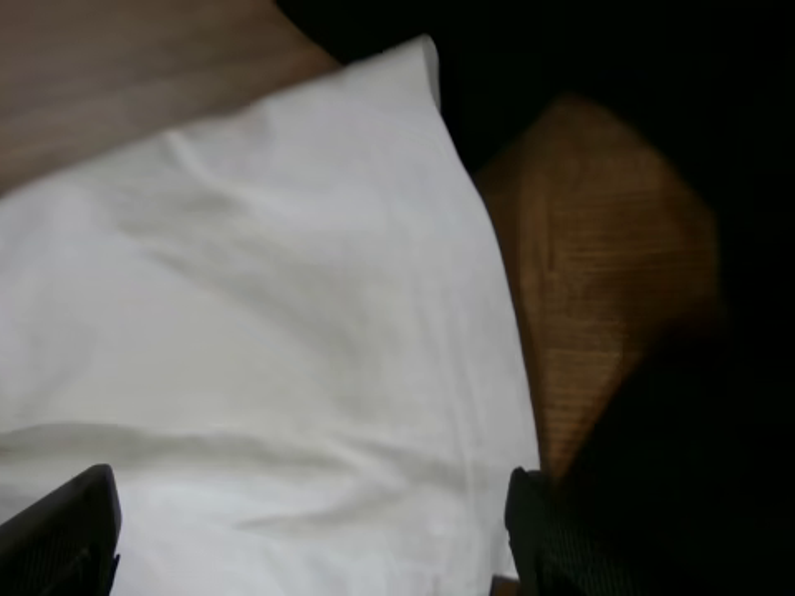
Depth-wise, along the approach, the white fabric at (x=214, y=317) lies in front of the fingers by 12 cm.
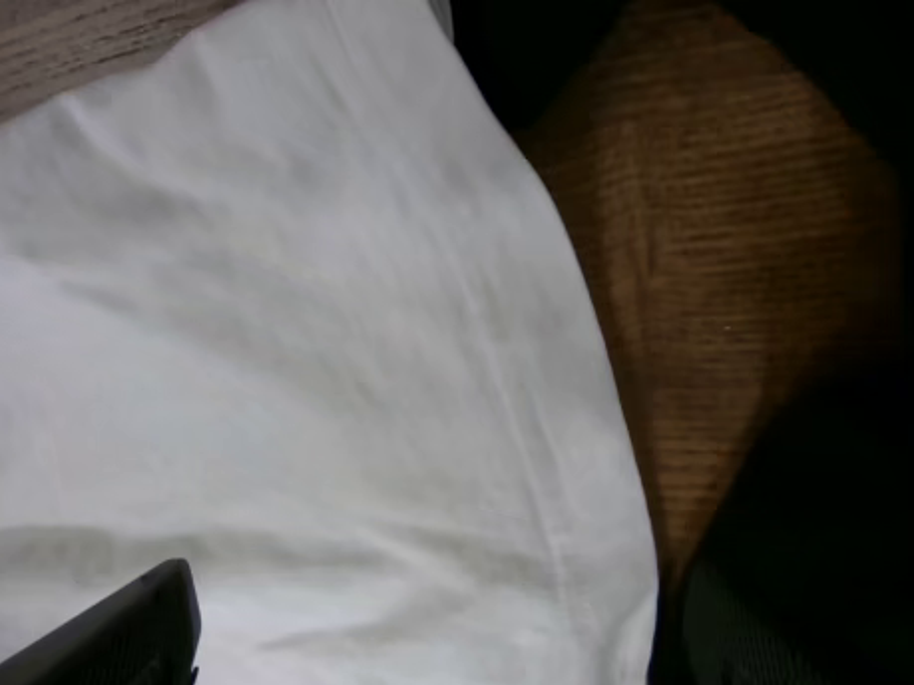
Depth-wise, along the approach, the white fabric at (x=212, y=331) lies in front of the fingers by 8 cm.
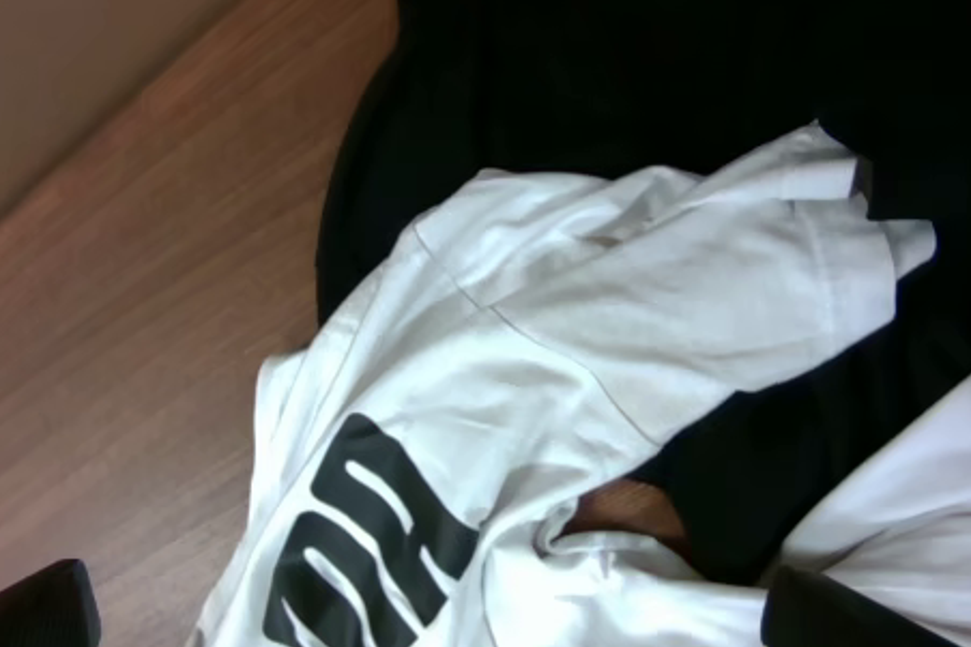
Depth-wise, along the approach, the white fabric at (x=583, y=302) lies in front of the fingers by 18 cm.
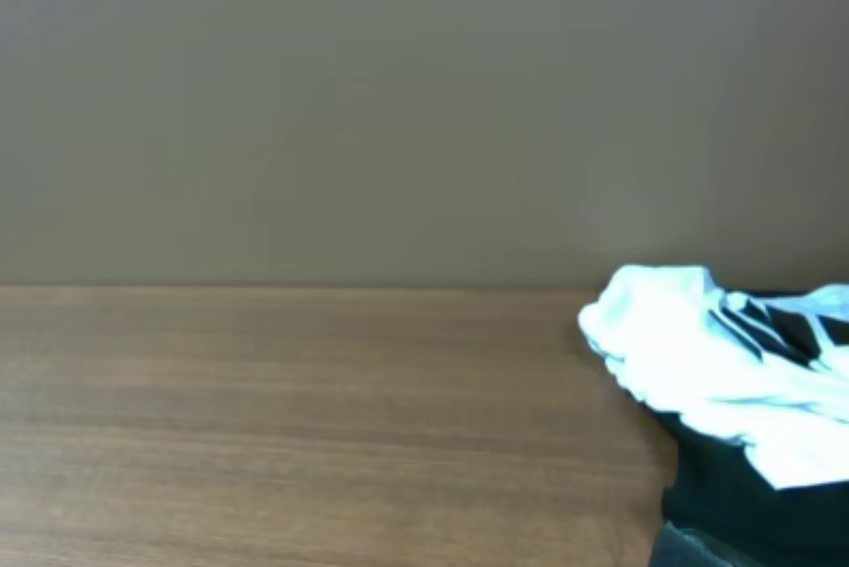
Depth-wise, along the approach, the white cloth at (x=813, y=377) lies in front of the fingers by 28 cm.
